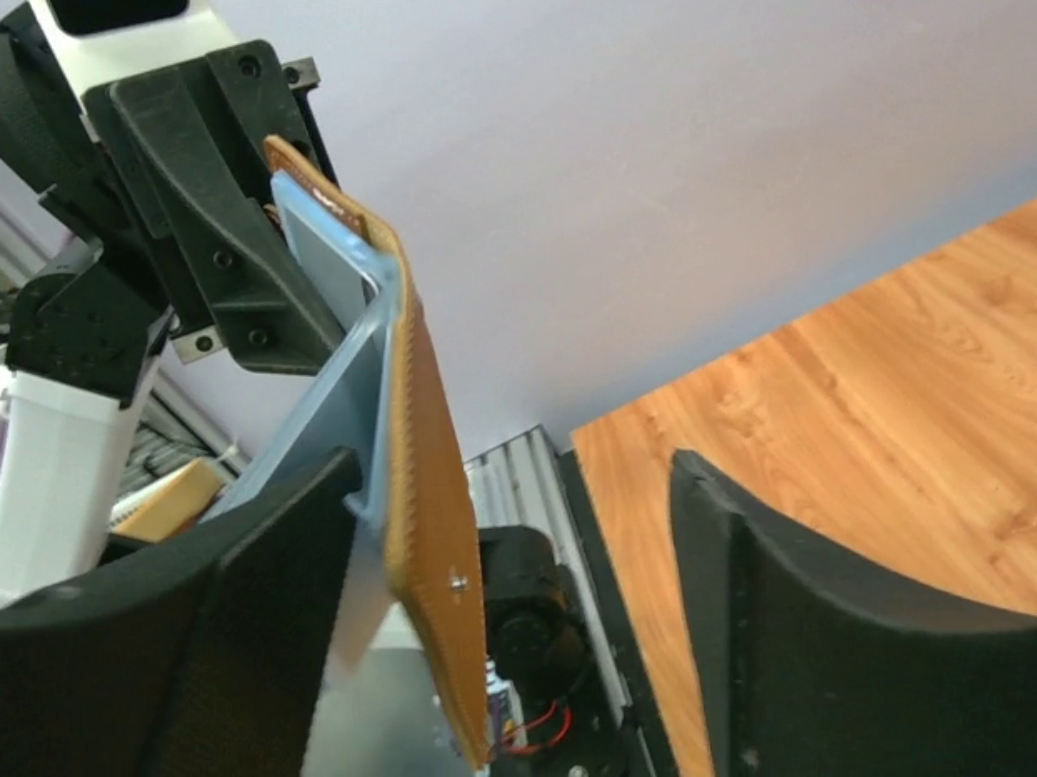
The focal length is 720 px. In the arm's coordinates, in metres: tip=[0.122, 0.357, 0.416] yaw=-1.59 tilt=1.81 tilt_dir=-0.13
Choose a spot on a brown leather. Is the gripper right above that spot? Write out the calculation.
Brown leather: pixel (429, 542)
Spot straight below the gripper: below the image
Gap right in the image ≈ -0.012 m
Gap up in the image ≈ -0.023 m (as if seen from straight overhead; perspective puts the point's pixel above the landing spot)
Image right, in the arm's axes = (cos(yaw), sin(yaw)) = (cos(-1.59), sin(-1.59)) = (-0.019, -1.000)
Image up, in the arm's axes = (-sin(yaw), cos(yaw)) = (1.000, -0.019)
Move = gap right · image right + gap up · image up = -0.012 · (-0.019, -1.000) + (-0.023) · (1.000, -0.019) = (-0.023, 0.012) m
Target = tip + move = (0.122, 0.357) + (-0.023, 0.012) = (0.099, 0.369) m
Length of the move = √((-0.023)² + 0.012²) = 0.026 m
Lined up (within 0.02 m)? 0.026 ≥ 0.02, so no
